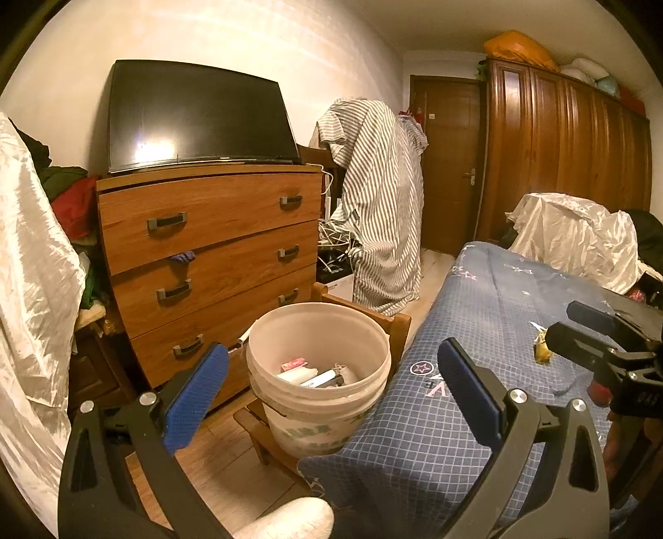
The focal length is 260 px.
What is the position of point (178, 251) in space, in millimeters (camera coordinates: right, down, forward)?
(-366, -58, 521)

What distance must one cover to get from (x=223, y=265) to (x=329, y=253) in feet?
1.85

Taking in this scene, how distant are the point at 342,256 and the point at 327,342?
2.304ft

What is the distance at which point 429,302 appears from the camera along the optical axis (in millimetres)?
1623

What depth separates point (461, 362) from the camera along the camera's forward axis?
0.09 meters

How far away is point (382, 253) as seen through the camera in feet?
4.36

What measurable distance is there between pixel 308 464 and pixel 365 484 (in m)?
0.10

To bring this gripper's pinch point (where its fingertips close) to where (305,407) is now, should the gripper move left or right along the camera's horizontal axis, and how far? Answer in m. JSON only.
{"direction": "left", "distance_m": 0.038}

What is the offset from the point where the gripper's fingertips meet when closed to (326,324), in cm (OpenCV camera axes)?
(-1.5, 6.0, 37.5)

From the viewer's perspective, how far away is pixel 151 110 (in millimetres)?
506

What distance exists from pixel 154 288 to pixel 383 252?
1094 millimetres

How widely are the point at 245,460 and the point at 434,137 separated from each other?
3.00 metres

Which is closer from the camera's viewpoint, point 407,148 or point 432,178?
point 407,148

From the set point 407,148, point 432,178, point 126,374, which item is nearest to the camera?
point 126,374

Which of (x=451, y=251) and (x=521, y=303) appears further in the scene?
(x=451, y=251)

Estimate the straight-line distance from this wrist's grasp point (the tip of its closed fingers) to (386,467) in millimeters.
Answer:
228

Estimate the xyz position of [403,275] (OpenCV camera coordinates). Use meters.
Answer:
(0.437, -0.008, 1.576)

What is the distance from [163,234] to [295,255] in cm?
48.9

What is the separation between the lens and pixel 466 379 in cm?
8.1

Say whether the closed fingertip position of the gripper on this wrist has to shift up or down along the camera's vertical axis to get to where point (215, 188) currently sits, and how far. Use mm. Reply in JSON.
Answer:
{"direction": "up", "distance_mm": 250}

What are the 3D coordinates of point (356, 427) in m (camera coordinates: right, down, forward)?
(0.036, 0.237, 0.351)

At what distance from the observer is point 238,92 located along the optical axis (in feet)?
2.59

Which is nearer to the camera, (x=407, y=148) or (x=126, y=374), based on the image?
(x=126, y=374)

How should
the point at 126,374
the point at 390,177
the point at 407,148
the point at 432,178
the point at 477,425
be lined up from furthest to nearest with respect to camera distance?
the point at 432,178
the point at 407,148
the point at 390,177
the point at 126,374
the point at 477,425

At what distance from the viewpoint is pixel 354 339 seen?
485 millimetres

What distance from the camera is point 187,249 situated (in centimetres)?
54.0

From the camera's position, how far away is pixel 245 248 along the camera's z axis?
2.307ft
